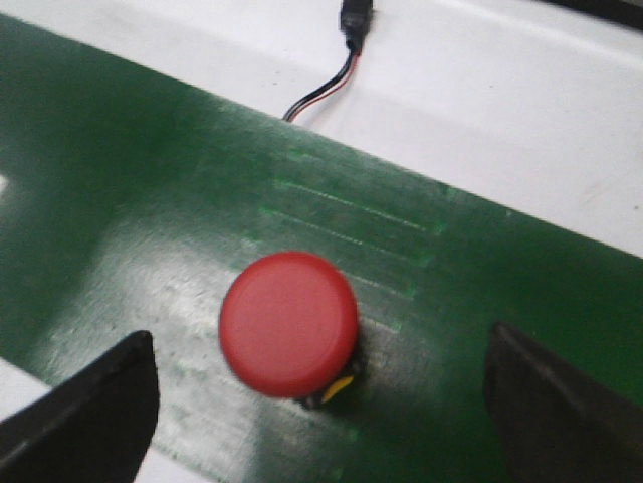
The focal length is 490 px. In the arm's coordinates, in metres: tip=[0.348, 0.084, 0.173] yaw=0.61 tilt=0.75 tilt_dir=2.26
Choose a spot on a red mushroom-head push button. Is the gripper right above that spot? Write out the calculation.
Red mushroom-head push button: pixel (288, 322)
Spot straight below the gripper: (336, 375)
Gap right in the image ~ -0.013 m
Gap up in the image ~ 0.015 m
Image right, in the arm's axes = (cos(yaw), sin(yaw)) = (cos(0.61), sin(0.61)) = (0.820, 0.573)
Image up, in the arm's axes = (-sin(yaw), cos(yaw)) = (-0.573, 0.820)
Move = gap right * image right + gap up * image up = -0.013 * (0.820, 0.573) + 0.015 * (-0.573, 0.820) = (-0.019, 0.005) m
Target = tip + move = (0.348, 0.084) + (-0.019, 0.005) = (0.329, 0.089) m
Distance to move = sqrt((-0.019)**2 + 0.005**2) = 0.01965 m
Lined up (within 0.02 m)? 0.01965 < 0.02, so yes
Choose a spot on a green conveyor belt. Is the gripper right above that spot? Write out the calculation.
Green conveyor belt: pixel (122, 181)
Spot straight below the gripper: (336, 375)
Gap right in the image ~ -0.103 m
Gap up in the image ~ 0.097 m
Image right, in the arm's axes = (cos(yaw), sin(yaw)) = (cos(0.61), sin(0.61)) = (0.820, 0.573)
Image up, in the arm's axes = (-sin(yaw), cos(yaw)) = (-0.573, 0.820)
Move = gap right * image right + gap up * image up = -0.103 * (0.820, 0.573) + 0.097 * (-0.573, 0.820) = (-0.140, 0.021) m
Target = tip + move = (0.348, 0.084) + (-0.140, 0.021) = (0.208, 0.105) m
Distance to move = sqrt((-0.140)**2 + 0.021**2) = 0.142 m
Lined up (within 0.02 m)? 0.142 >= 0.02, so no
